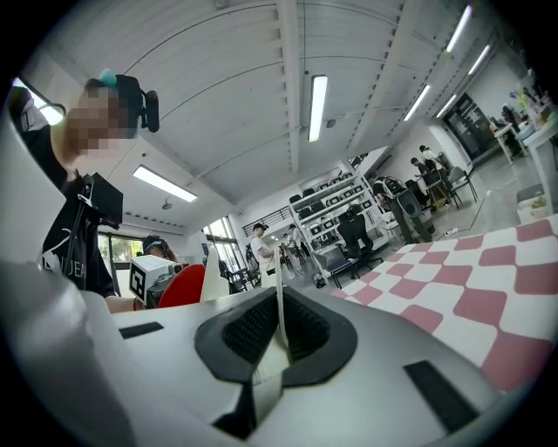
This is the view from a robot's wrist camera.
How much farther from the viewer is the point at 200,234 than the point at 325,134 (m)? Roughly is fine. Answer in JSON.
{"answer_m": 1.7}
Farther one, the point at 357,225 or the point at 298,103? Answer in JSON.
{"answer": "point at 357,225"}
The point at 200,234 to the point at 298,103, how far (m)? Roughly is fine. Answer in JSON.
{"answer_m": 4.8}
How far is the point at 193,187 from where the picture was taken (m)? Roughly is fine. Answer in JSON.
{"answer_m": 2.4}
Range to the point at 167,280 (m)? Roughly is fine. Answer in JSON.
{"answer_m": 0.2}
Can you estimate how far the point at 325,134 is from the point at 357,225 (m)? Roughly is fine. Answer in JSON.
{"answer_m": 2.2}
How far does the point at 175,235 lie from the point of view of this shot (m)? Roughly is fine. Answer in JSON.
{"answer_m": 3.3}
